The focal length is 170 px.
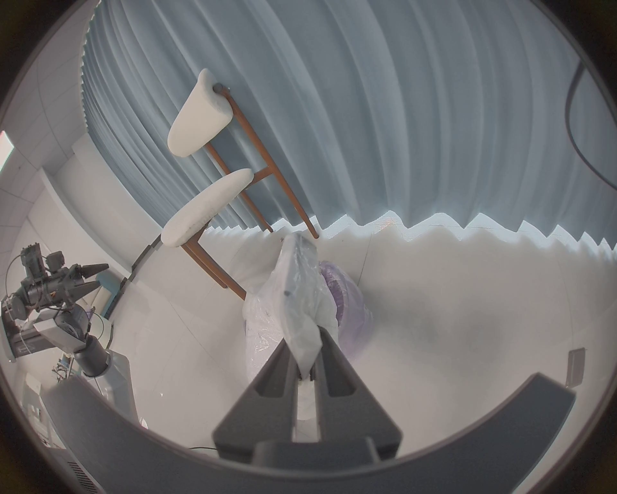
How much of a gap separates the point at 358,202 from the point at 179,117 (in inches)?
28.89

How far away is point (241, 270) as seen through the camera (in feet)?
2.994

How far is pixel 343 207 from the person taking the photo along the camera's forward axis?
29.64 inches

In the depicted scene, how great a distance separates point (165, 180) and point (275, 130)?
50.31 inches

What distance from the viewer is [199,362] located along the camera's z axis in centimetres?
57.1

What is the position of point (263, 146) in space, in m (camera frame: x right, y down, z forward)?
(-0.156, -0.350, 0.516)

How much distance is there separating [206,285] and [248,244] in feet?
1.254

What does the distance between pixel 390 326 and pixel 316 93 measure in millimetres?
680

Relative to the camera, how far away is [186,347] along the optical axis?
0.658 m

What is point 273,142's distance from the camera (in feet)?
1.780

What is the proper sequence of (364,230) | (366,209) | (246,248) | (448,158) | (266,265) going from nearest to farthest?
(448,158) < (366,209) < (364,230) < (266,265) < (246,248)

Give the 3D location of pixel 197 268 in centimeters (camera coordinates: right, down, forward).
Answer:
(-87.1, 16.9, 116.1)

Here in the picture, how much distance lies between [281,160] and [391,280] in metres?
0.597

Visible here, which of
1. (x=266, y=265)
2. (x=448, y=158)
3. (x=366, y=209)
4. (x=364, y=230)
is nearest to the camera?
(x=448, y=158)

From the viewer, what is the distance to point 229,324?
0.669 metres

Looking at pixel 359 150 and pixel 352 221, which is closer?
pixel 359 150

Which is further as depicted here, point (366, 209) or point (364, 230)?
point (364, 230)

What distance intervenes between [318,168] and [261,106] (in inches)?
12.12

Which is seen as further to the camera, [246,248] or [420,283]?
[246,248]

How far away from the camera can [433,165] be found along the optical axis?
0.429 metres

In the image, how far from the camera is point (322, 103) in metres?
0.368

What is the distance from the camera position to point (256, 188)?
84.1 cm

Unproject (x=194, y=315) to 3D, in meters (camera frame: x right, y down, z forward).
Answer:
(-0.660, 0.395, 0.806)
